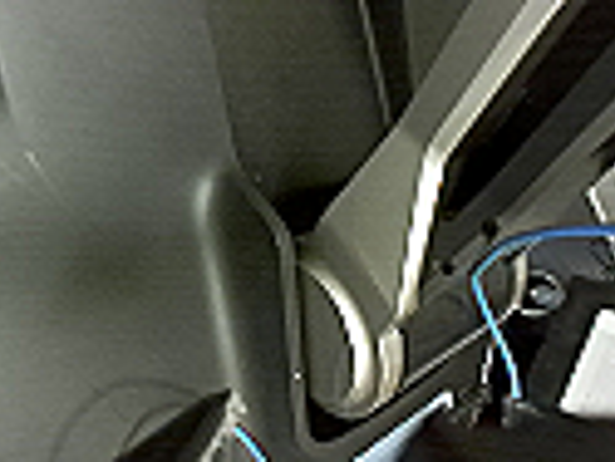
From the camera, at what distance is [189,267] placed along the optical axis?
0.27 metres

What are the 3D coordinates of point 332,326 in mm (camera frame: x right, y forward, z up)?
(14, 265, -58)

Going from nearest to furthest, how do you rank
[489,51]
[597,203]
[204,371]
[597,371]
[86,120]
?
1. [489,51]
2. [86,120]
3. [204,371]
4. [597,371]
5. [597,203]

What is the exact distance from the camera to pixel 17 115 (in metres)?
0.21

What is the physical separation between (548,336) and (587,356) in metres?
0.09

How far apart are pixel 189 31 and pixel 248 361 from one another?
212mm

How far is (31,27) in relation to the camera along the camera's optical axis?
0.702 feet

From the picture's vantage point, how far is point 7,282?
0.21 m

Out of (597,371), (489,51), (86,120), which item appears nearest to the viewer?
(489,51)

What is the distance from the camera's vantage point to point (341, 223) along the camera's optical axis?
0.25 metres

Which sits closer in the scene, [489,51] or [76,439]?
[489,51]

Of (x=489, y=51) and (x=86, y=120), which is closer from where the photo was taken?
(x=489, y=51)

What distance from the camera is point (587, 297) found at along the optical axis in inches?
44.68

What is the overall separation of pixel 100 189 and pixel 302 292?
13.2cm

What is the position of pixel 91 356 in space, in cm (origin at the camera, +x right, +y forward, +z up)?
(-12.1, 23.8, -7.0)

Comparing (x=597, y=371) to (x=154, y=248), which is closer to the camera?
(x=154, y=248)

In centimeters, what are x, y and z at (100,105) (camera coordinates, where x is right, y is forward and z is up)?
(-11.2, 23.5, 6.8)

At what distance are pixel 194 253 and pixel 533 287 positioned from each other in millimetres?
1212

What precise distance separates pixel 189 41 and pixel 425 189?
0.17m

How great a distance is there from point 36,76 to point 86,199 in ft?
0.21

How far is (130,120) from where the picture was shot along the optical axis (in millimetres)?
245

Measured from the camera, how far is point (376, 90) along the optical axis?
40.2 cm

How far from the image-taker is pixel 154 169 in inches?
10.05
